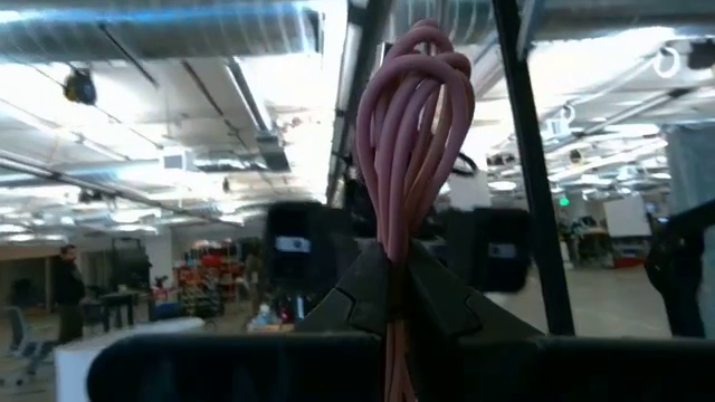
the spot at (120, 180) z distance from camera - 478 centimetres
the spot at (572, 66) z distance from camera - 341 centimetres
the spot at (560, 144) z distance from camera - 494 centimetres
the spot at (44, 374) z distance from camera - 436 centimetres
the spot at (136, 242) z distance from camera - 513 centimetres
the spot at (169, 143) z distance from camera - 452 centimetres
